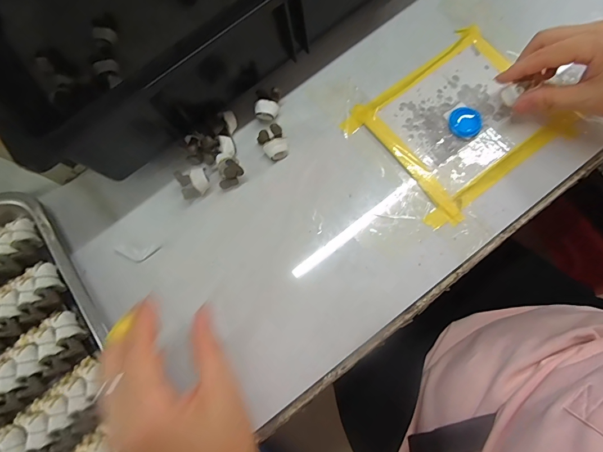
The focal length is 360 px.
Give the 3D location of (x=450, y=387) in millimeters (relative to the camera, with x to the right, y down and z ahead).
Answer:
(151, 164, 356)

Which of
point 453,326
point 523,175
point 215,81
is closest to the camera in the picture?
point 523,175

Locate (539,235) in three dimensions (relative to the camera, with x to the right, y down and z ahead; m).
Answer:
(0.413, 0.016, 0.600)

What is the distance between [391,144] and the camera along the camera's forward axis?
0.33m

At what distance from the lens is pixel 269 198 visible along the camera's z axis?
338 mm

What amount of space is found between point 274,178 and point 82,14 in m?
0.26

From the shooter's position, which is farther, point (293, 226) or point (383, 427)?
point (383, 427)

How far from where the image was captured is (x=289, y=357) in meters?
0.30

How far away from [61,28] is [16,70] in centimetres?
6.4

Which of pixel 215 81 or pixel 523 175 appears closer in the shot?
pixel 523 175

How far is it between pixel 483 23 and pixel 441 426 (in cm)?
40.1

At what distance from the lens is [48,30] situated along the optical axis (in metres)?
0.38

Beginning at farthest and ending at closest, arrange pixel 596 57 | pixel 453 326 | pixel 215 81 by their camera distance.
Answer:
pixel 453 326, pixel 215 81, pixel 596 57

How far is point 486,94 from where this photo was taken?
1.096ft

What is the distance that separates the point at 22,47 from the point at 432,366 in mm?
525

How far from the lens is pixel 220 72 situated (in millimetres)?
368

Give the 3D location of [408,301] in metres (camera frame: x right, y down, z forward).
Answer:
(0.092, 0.065, 0.304)

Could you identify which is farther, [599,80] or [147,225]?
[147,225]

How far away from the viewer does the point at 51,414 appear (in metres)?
0.29

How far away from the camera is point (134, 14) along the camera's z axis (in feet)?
1.24

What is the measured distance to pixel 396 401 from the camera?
1.438ft

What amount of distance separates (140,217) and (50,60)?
0.567 feet

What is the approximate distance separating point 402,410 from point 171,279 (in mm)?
315
